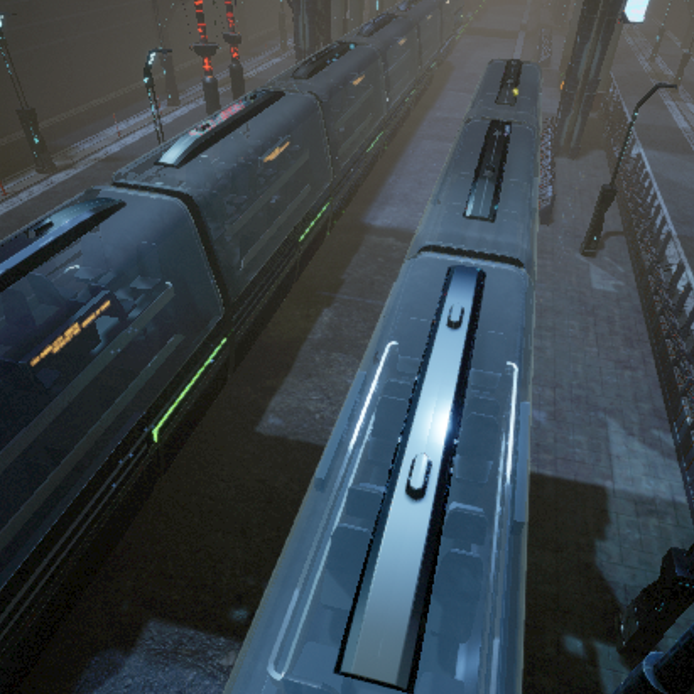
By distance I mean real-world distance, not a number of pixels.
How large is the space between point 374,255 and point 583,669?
53.5 ft

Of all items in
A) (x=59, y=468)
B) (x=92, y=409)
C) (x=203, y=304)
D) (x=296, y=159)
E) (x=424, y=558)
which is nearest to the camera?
(x=424, y=558)

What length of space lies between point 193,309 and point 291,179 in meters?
8.33

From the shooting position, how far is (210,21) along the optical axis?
1736 inches

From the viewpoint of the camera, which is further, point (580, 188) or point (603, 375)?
point (580, 188)

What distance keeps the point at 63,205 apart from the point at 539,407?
1930cm

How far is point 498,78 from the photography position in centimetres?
2236

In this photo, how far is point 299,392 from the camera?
15312mm

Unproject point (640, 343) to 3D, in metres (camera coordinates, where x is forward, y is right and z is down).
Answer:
(15.47, 8.73, -0.08)

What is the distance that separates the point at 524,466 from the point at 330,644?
2.92 meters

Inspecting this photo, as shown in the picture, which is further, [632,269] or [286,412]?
[632,269]

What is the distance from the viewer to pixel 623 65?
1842 inches

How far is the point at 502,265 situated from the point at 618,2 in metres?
21.7

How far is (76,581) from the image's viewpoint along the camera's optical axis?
9.18 meters

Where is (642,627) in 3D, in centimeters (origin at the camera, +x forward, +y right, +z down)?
(792, 470, 445)

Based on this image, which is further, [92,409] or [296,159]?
[296,159]

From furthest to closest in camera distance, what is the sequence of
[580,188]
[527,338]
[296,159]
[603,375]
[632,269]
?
[580,188], [632,269], [296,159], [527,338], [603,375]

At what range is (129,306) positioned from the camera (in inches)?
406

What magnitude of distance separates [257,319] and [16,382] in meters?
7.12

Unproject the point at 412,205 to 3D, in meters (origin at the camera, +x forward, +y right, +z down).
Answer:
(25.60, 3.16, -6.50)

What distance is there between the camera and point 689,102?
37771 mm

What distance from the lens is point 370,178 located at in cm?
2808

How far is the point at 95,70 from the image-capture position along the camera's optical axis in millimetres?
33359
